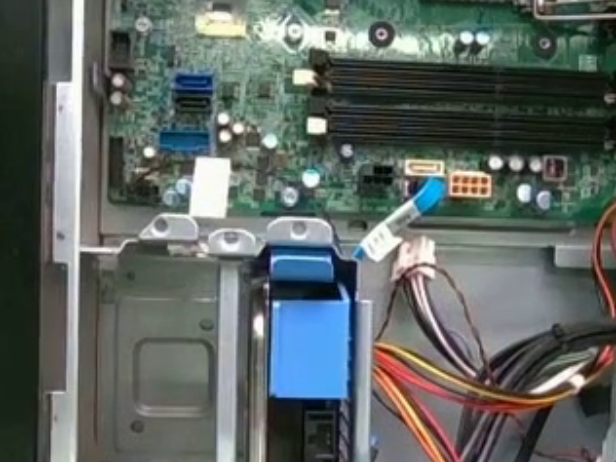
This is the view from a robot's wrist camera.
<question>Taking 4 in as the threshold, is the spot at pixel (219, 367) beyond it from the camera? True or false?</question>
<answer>True</answer>
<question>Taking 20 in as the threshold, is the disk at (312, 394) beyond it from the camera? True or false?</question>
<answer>False</answer>
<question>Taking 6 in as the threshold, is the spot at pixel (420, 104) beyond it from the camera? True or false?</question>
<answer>True</answer>
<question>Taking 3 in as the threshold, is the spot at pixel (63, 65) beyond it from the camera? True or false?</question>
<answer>True</answer>
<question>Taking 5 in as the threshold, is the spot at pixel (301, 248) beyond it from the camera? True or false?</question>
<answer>True</answer>
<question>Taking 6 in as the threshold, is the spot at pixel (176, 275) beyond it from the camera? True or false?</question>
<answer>True</answer>
